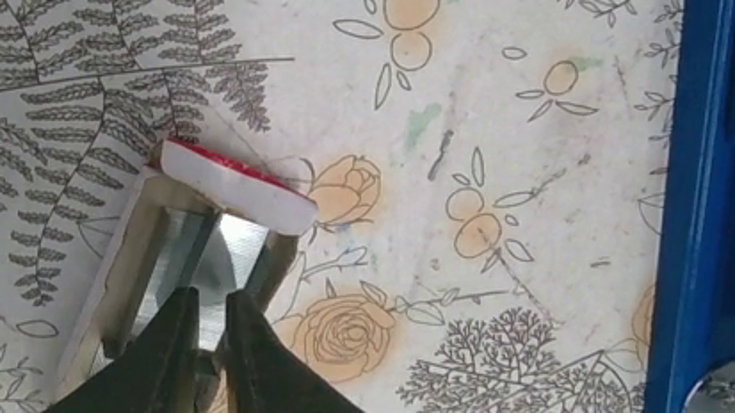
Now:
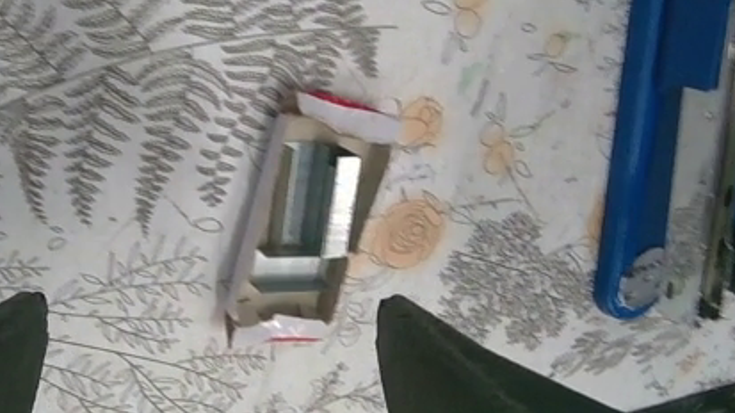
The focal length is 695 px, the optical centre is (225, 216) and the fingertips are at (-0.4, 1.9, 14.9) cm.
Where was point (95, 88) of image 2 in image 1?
out of view
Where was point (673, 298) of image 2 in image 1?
out of view
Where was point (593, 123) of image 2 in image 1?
[631, 185]
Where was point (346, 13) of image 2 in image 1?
[209, 42]
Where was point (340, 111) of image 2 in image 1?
[221, 173]
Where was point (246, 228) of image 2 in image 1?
[91, 330]
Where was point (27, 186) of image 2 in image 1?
out of view
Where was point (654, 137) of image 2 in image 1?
[727, 208]
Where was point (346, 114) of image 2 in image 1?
[229, 180]
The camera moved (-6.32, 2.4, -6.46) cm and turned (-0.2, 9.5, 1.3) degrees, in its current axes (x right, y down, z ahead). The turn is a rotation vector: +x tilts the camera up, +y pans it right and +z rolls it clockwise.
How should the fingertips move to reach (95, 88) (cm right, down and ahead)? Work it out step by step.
Same point in image 1: out of view, so can't triangulate
Estimated depth: about 18.8 cm
Right of the camera = (x - centre x) * depth / focal length = (95 - 225) * 18.8 / 695 = -3.5 cm
Down from the camera = (y - centre y) * depth / focal length = (88 - 216) * 18.8 / 695 = -3.5 cm
From the fingertips = (right, down, depth) - fingertips = (-3.5, -3.5, 18.8) - (-0.4, 1.9, 14.9) = (-3.1, -5.4, 3.9) cm
If I closed now, would that point be between the fingertips? no
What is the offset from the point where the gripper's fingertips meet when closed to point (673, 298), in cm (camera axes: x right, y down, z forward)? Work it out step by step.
Same point in image 1: out of view, so can't triangulate
Estimated depth: about 26.7 cm
Right of the camera: about 17.5 cm
Down from the camera: about 3.2 cm
From the fingertips = (right, down, depth) - fingertips = (17.5, 3.2, 26.7) - (-0.4, 1.9, 14.9) = (17.9, 1.3, 11.8) cm
If I closed now, would that point be between the fingertips? no
